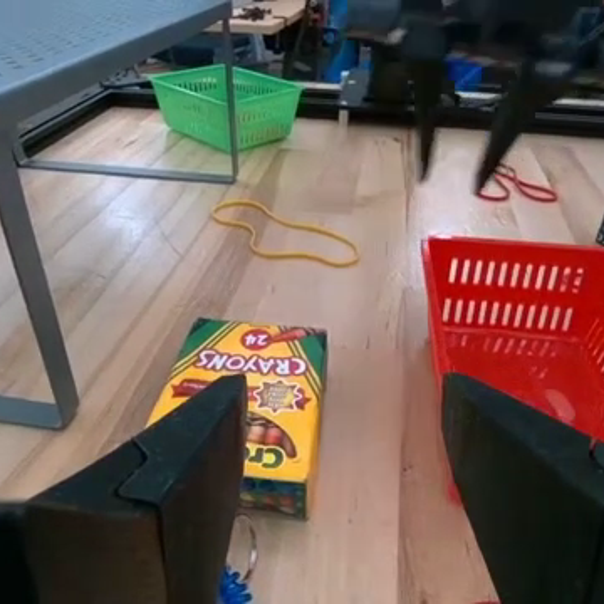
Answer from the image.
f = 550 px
Of left or right, which half of the picture lacks the part of the red tray at (556, 326)?
left
A hand reaching in from which edge of the photo is less likely to knock the red tray at (556, 326), right or left?
left
